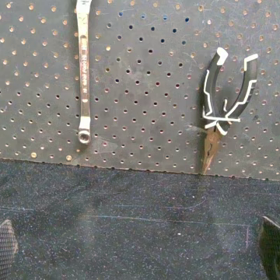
### How far past the fingertips, in the pointing direction, is the wrench at column 85, row 74 (m)?
0.241 m

### Please state the horizontal and vertical adjustment that aligns the gripper's axis with the wrench at column 85, row 74. I need it in m.
0.071 m to the left; 0.008 m up

